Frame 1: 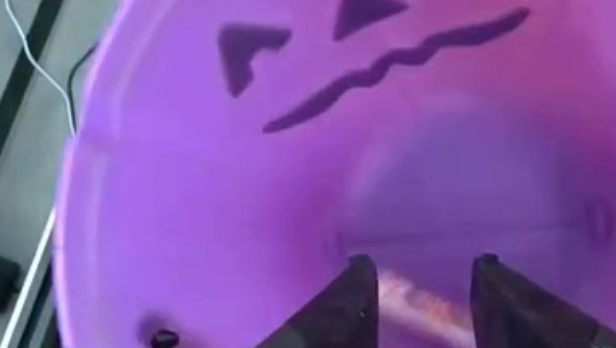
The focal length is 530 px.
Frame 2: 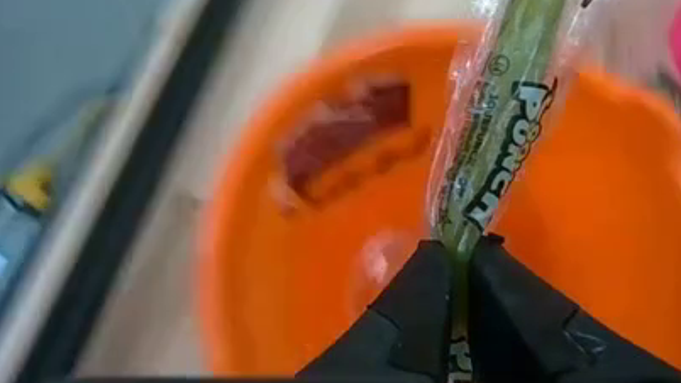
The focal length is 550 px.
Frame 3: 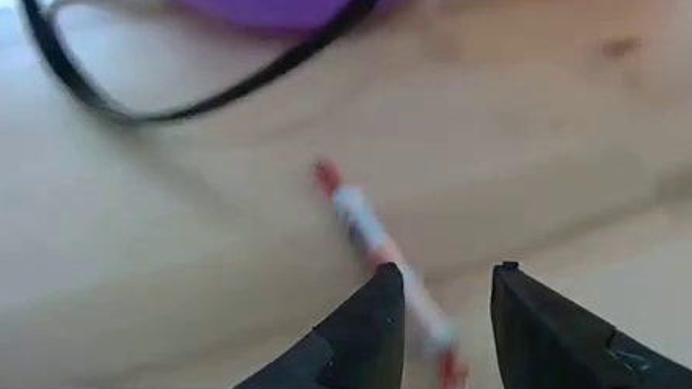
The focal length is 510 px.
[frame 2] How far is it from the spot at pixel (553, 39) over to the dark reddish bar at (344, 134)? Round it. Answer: 5 inches
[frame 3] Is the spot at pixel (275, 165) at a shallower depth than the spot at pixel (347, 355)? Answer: no
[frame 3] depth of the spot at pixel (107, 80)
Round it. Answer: 8 inches
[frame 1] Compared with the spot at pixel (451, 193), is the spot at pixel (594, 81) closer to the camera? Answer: yes
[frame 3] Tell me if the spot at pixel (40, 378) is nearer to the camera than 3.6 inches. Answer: no
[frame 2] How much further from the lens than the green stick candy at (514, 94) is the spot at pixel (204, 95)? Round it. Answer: 9 inches
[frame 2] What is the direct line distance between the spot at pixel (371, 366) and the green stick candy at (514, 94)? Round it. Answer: 2 inches
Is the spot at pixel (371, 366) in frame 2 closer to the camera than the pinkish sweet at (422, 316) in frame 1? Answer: yes
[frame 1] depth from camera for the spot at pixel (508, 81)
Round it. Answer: 8 inches
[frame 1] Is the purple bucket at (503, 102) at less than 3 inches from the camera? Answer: no
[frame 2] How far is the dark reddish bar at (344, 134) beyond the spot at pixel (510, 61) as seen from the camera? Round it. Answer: 5 inches
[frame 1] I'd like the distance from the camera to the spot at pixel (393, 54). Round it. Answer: 8 inches
